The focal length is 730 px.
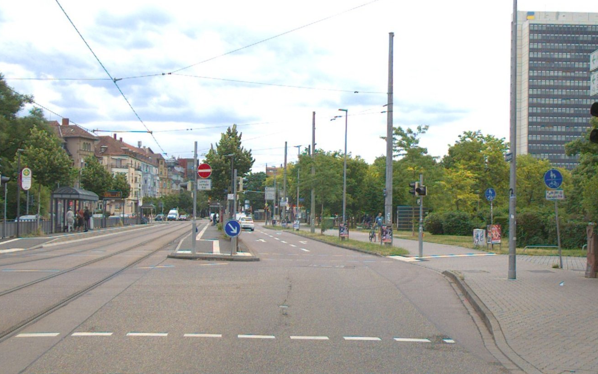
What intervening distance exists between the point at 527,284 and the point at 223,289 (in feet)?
23.0

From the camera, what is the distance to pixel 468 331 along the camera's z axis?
35.0 ft

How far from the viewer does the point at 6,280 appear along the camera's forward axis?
17.2 m

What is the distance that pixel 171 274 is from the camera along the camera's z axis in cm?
1985

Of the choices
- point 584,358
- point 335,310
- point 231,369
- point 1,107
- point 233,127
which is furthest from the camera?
point 1,107

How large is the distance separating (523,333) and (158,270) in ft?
44.2

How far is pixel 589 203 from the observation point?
18.8m

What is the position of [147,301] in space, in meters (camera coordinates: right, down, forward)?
(-2.73, 1.97, 13.22)

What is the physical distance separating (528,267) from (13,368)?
1930 cm

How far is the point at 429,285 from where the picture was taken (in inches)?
741

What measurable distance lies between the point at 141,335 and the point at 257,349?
1.74m

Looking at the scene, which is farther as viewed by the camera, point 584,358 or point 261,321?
point 261,321

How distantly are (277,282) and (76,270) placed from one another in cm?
658

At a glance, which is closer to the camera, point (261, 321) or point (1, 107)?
point (261, 321)

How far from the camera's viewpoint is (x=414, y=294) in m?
16.3

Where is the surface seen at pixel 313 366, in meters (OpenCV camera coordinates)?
(0.16, 1.80, 7.70)

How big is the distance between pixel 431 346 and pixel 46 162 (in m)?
37.0

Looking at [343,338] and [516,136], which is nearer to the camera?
[343,338]

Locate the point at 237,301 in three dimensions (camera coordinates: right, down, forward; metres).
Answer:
(-1.15, 2.05, 13.73)

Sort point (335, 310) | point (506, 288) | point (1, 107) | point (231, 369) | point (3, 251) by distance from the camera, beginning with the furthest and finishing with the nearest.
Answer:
point (1, 107), point (3, 251), point (506, 288), point (335, 310), point (231, 369)

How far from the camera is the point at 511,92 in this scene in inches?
750

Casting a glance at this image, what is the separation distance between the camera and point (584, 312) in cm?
1187

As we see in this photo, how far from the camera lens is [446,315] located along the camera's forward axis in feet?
41.4
